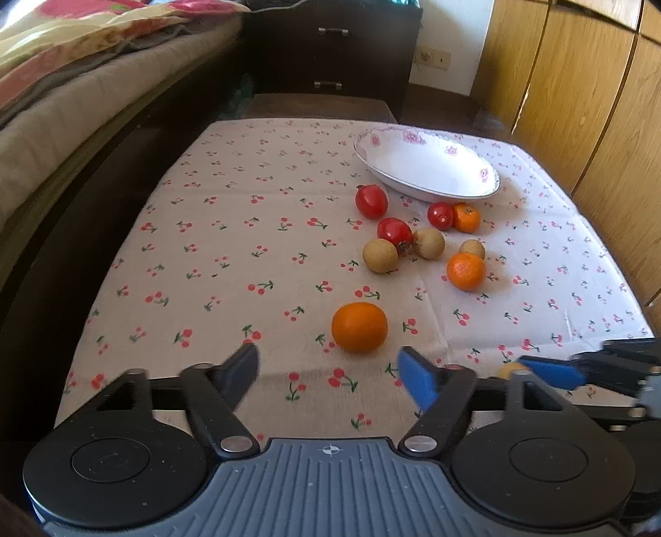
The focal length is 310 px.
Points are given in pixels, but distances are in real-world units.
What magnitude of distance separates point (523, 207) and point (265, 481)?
1.409 ft

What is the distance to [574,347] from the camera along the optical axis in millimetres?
214

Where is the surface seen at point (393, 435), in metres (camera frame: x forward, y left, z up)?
(0.166, -0.038, -0.100)

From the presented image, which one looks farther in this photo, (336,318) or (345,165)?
(345,165)

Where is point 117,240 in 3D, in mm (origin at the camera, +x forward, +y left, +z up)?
(270, 221, 31)

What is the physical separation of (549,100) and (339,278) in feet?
3.521

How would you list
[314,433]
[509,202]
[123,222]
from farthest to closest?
[509,202] → [123,222] → [314,433]

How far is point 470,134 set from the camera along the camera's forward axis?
3.958 feet

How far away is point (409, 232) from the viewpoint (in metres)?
0.264

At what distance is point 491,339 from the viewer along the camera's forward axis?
0.716 ft

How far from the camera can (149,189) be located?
1.108ft

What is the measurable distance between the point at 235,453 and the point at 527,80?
4.353 feet

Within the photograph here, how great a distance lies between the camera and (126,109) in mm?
294

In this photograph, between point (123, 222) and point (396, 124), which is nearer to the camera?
point (123, 222)

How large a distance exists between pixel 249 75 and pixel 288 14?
0.794ft

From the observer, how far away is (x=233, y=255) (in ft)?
0.818

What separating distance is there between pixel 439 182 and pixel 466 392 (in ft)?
1.081

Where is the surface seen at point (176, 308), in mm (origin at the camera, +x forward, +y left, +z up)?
(207, 112, -28)

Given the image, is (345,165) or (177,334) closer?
(177,334)

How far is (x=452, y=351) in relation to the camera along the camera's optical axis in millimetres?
208

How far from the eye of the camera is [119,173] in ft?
0.892

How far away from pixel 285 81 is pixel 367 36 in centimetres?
31.4

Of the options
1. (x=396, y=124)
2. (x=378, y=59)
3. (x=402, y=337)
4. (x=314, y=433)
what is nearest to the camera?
(x=314, y=433)
